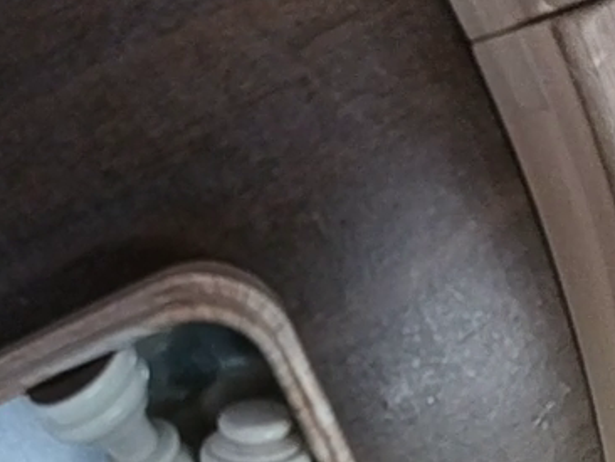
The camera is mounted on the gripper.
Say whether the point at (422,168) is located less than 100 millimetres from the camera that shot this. Yes.
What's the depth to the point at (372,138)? 78 millimetres.
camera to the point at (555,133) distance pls 67 millimetres.
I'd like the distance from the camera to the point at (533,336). 87 millimetres.
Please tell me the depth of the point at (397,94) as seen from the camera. 78 millimetres.
